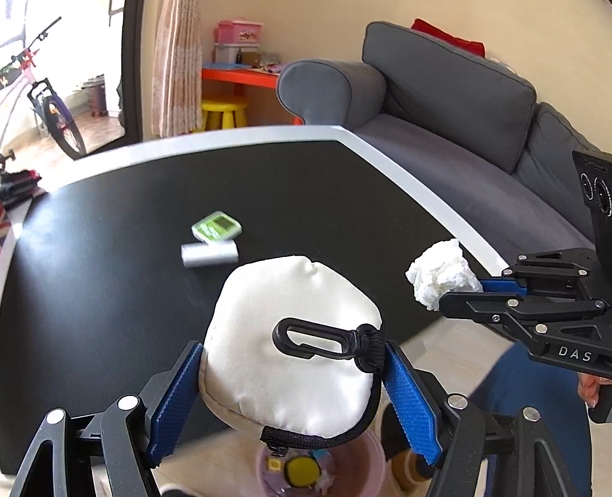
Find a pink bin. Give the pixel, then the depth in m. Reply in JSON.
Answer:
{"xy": [358, 494], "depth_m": 0.331}

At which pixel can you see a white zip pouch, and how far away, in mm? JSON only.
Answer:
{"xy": [290, 331], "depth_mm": 105}

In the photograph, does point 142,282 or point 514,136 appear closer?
point 142,282

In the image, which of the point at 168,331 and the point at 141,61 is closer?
the point at 168,331

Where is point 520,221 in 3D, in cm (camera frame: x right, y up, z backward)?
(60.0, 9.2, -61.0)

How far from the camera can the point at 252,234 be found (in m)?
0.32

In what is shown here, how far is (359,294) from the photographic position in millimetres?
125

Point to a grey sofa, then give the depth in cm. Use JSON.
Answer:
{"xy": [471, 118], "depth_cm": 91.2}

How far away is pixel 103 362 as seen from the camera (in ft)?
0.57

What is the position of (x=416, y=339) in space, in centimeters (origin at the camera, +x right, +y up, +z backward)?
(11.3, -8.9, -25.5)

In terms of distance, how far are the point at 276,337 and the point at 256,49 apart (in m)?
1.78

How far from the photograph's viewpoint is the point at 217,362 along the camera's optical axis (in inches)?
3.82

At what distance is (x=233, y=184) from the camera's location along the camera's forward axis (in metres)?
0.39

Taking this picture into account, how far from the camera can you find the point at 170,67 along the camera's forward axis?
98.7cm

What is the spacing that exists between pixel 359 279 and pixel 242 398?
226 mm

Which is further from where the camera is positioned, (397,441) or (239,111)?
(239,111)

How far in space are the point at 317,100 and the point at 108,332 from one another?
72.6cm

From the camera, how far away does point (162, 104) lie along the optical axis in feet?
3.65

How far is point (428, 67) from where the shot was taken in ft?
2.90
